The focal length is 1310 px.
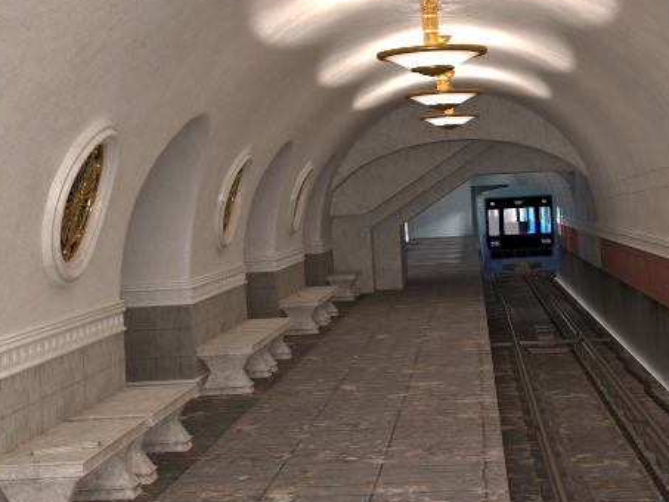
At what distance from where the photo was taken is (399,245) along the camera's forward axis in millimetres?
28730

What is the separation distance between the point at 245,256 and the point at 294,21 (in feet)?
26.8

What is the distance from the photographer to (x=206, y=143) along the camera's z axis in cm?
1326

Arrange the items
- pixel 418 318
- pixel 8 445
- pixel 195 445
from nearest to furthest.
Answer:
pixel 8 445
pixel 195 445
pixel 418 318

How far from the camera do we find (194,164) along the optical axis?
1350 cm

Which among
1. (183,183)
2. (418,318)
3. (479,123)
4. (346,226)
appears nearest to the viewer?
(183,183)

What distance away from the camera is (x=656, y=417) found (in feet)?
55.4

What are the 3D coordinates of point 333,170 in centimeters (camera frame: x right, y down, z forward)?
(-2, -156, 2537)

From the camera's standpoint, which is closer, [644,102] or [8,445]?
[8,445]

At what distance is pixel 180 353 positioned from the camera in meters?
14.0

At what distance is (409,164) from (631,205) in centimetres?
725

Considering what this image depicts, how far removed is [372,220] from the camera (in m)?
27.9

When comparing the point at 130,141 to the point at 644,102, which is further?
the point at 644,102

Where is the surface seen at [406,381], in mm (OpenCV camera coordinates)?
(782, 1393, 14183)

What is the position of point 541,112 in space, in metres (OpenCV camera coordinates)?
(3.98, -2.65, 24.94)

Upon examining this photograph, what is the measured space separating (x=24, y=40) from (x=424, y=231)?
57055mm

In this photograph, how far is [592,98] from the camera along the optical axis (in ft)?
58.3

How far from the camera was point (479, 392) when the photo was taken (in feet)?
43.1

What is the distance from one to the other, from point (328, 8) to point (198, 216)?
296cm

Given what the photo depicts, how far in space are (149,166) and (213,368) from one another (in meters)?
3.38

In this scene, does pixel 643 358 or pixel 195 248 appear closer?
pixel 195 248

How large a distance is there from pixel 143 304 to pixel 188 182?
1.40m

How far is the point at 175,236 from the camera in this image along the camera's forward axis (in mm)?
13915
